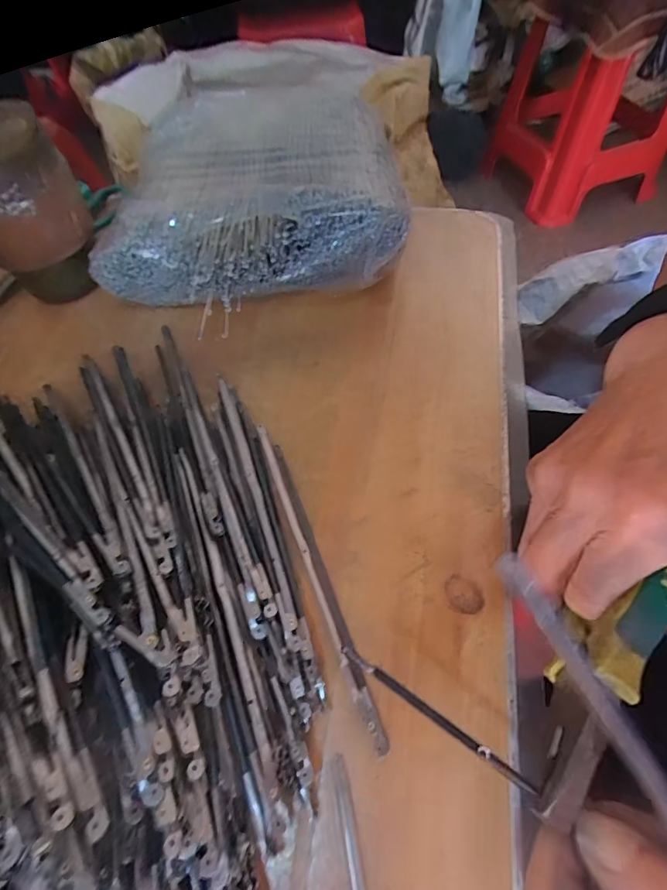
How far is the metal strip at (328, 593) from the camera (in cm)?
24.3
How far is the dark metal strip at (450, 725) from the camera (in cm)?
14.3
